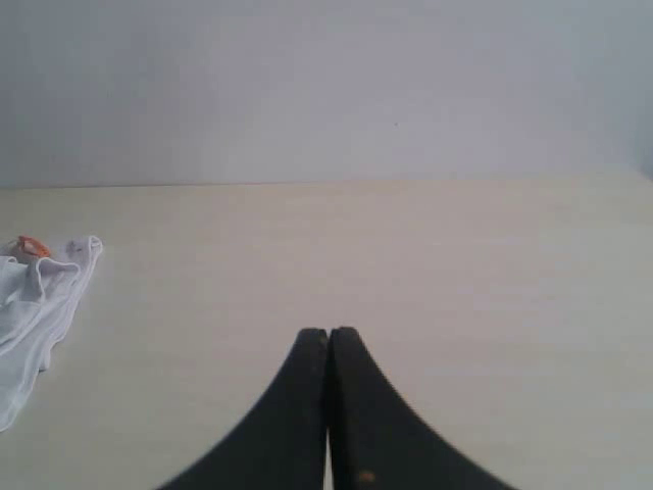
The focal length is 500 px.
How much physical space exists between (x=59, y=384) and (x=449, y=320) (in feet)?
0.99

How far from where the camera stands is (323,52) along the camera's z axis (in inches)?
22.59

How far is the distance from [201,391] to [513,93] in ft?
1.57

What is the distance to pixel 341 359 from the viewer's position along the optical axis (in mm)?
98

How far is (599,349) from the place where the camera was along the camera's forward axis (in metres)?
0.40

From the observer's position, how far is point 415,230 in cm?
55.7

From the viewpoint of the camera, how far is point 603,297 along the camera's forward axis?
0.45 meters

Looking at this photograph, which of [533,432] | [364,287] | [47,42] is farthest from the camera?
[47,42]

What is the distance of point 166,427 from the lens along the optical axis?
332mm

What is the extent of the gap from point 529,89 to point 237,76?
344 mm

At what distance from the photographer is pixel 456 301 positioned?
445mm

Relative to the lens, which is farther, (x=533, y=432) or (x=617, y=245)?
(x=617, y=245)

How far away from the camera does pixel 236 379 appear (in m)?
0.37

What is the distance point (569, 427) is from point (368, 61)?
0.42 m

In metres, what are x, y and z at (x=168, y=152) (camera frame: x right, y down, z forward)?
(-0.204, -0.095, 0.660)

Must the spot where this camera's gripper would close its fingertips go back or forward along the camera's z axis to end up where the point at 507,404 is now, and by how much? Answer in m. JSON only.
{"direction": "forward", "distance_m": 0.226}

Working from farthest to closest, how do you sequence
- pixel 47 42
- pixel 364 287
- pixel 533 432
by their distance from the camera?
pixel 47 42 → pixel 364 287 → pixel 533 432

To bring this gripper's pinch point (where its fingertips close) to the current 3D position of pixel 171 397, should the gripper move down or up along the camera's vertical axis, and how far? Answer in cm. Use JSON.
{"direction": "down", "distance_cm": 8.7}

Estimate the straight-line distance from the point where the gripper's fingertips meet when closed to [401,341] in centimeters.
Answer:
29.3

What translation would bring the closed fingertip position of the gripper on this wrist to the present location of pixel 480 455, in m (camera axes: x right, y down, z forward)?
(0.094, 0.109, 0.193)

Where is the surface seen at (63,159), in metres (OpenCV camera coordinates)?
(-0.344, -0.086, 0.668)

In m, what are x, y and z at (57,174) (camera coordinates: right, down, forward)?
(-0.359, -0.068, 0.680)

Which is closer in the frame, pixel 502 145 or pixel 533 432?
pixel 533 432

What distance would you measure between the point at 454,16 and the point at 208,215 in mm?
349

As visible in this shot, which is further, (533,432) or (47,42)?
(47,42)

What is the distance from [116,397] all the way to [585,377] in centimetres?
33.5

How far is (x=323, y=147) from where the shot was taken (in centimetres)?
65.0
